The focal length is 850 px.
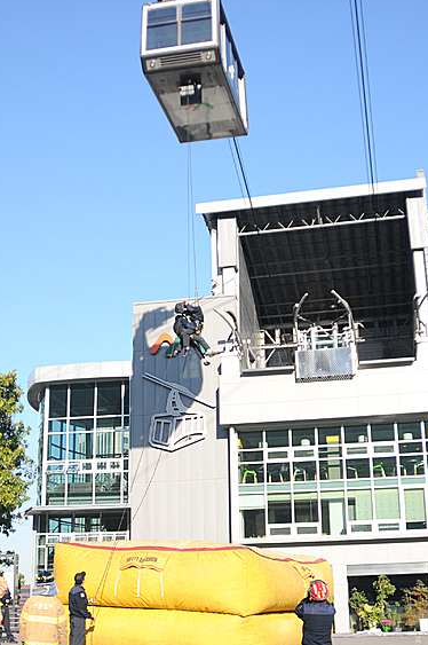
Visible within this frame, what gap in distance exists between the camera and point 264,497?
1139 inches

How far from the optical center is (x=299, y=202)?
3289 centimetres

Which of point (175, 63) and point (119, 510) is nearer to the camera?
point (175, 63)

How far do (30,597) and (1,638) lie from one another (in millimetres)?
11630

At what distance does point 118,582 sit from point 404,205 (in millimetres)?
22878

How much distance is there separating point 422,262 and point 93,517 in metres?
15.7

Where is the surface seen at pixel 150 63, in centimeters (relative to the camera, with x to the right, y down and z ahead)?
(-131, -531, 1739)

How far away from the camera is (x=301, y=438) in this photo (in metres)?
29.3

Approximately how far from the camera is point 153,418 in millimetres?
30316

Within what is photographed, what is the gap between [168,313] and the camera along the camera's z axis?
31.4m

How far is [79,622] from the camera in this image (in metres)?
13.3

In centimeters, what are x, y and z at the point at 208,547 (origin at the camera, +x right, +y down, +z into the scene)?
(-9, 371, 1395)

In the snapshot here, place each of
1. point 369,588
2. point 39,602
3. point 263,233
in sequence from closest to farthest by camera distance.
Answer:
1. point 39,602
2. point 369,588
3. point 263,233

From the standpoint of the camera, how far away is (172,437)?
29939 mm

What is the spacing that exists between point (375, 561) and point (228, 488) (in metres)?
5.42

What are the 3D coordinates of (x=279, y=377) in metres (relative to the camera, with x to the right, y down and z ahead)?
(2.28, 1.90, 29.33)

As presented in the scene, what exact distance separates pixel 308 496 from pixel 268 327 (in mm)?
13737

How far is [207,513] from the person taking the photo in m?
29.1

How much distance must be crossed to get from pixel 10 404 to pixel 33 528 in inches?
226

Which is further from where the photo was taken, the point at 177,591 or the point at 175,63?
the point at 175,63

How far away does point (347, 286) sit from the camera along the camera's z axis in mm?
39515

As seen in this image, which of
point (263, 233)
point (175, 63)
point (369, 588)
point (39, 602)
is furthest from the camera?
point (263, 233)

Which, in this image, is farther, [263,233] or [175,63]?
[263,233]
